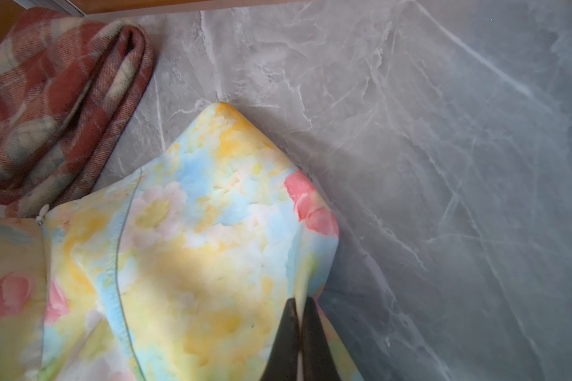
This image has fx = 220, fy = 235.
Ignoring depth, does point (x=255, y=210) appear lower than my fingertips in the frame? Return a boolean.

False.

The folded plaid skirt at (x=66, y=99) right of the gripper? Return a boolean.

False

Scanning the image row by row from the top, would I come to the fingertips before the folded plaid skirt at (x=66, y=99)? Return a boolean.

False.

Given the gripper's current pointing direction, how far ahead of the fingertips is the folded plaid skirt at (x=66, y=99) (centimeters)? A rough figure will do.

16 cm.

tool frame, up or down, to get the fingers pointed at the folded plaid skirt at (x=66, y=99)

Up.

